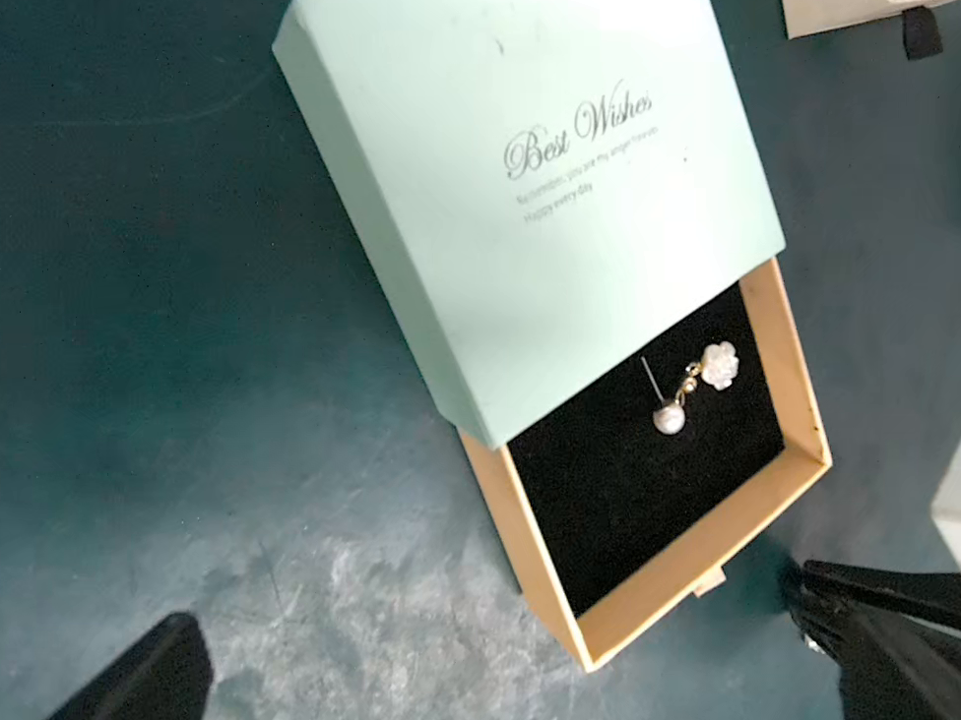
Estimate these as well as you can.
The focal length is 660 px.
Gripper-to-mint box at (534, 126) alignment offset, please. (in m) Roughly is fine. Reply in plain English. 0.00 meters to the right and 0.06 meters up to line up with the mint box at (534, 126).
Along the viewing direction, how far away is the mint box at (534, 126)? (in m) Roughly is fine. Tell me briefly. Estimated at 0.13 meters.
